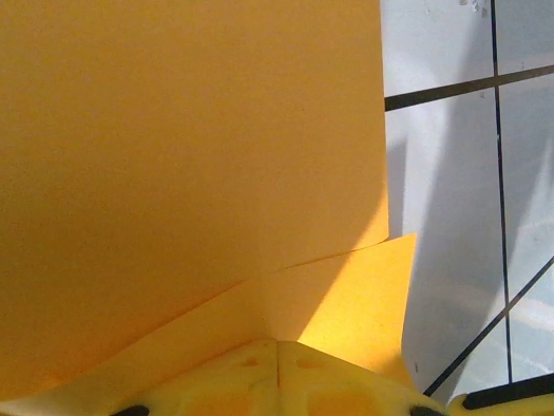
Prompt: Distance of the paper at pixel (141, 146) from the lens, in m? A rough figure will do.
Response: Around 0.07 m.

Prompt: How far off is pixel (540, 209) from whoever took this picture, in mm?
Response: Around 212 mm.

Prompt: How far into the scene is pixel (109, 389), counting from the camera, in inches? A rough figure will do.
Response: Around 3 in.

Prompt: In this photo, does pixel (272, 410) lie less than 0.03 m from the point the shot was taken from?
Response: No.

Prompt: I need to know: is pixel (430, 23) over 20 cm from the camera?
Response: No.

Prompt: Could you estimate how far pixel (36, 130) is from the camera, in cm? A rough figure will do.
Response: Around 6 cm.

